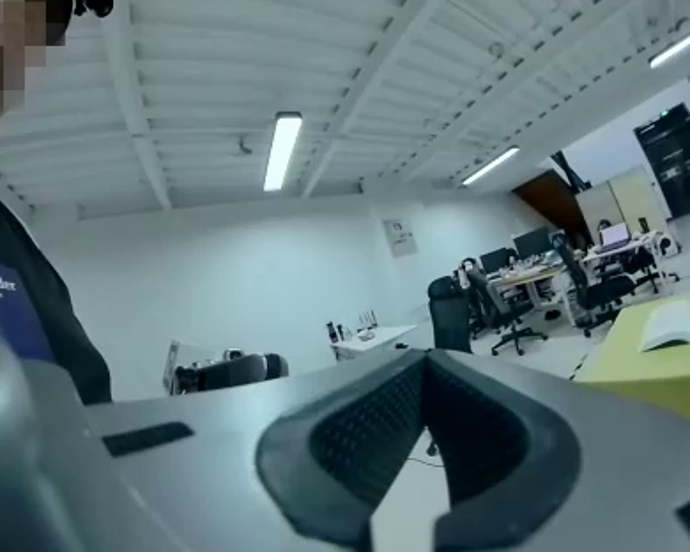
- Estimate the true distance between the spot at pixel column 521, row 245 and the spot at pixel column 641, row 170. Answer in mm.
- 3583 millimetres.
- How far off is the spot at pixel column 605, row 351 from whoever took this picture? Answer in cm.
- 62.0 centimetres.
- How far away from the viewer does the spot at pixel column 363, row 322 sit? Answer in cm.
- 356.2 centimetres.
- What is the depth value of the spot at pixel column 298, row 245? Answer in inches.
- 138.8 inches.
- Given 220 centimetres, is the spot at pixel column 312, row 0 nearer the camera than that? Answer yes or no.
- Yes.
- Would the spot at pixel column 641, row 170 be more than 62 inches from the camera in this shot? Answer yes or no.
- Yes.
